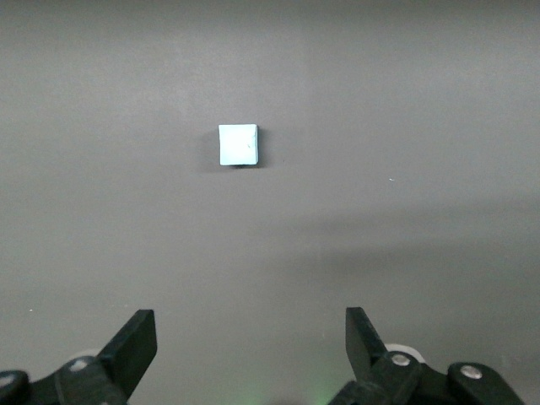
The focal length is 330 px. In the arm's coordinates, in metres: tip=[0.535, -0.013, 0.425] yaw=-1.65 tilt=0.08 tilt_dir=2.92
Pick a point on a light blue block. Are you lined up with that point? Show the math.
Light blue block: pixel (237, 138)
Spot straight below the gripper: (269, 199)
Gap right in the picture ≈ -0.048 m
Gap up in the picture ≈ 0.107 m
Picture right, in the arm's axes = (cos(yaw), sin(yaw)) = (cos(-1.65), sin(-1.65)) = (-0.079, -0.997)
Picture up, in the arm's axes = (-sin(yaw), cos(yaw)) = (0.997, -0.079)
Move = gap right · picture right + gap up · picture up = -0.048 · (-0.079, -0.997) + 0.107 · (0.997, -0.079) = (0.110, 0.039) m
Target = tip + move = (0.535, -0.013) + (0.110, 0.039) = (0.645, 0.026) m
Length of the move = √(0.110² + 0.039²) = 0.117 m
Lined up (within 0.02 m)? 0.117 ≥ 0.02, so no
